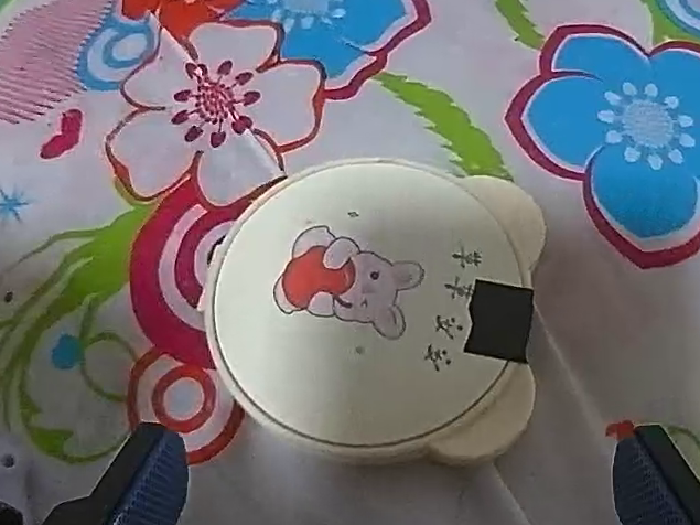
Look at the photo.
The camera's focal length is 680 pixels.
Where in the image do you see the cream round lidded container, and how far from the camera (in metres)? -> x=370, y=324, 0.145 metres
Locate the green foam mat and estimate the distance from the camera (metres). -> No green foam mat in view.
